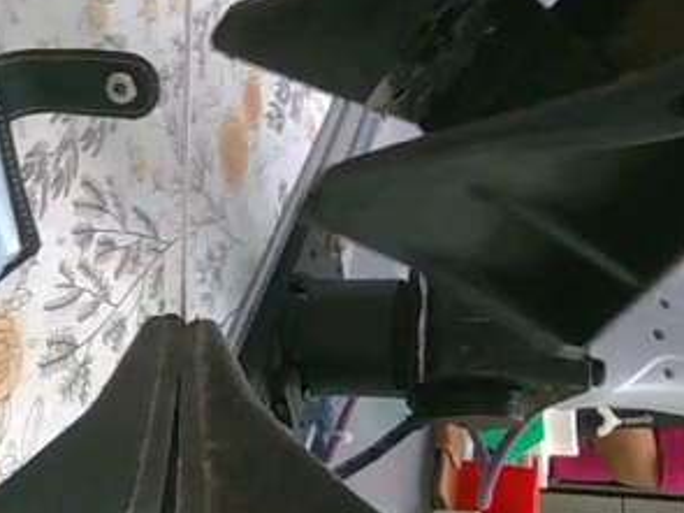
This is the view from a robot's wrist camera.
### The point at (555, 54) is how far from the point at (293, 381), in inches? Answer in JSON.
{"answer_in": 11.3}

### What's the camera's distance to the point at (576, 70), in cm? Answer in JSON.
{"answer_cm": 26.5}

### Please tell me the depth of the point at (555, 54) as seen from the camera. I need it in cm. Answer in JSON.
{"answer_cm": 27.0}

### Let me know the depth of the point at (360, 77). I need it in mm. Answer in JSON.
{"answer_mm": 272}

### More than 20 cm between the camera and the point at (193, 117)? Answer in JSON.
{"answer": true}

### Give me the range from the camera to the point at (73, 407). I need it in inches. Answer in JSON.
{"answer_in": 13.5}

